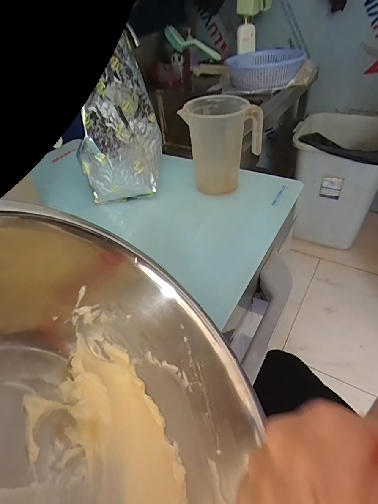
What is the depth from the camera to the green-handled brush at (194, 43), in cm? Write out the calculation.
Opposite edges: (164, 31), (220, 61)
Physical span across the view ≈ 26.5 cm
Apparent span = sqrt((220 - 164)^2 + (61 - 31)^2) = 64 px
Focal length ≈ 310 px
Depth = focal length * physical span / apparent span = 310 * 26.5 / 64 = 128.4 cm
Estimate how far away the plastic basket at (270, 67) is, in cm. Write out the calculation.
Opposite edges: (224, 65), (306, 54)
Physical span across the view ≈ 31.7 cm
Apparent span = sqrt((306 - 224)^2 + (65 - 54)^2) = 83 px
Depth = focal length * physical span / apparent span = 310 * 31.7 / 83 = 118.4 cm
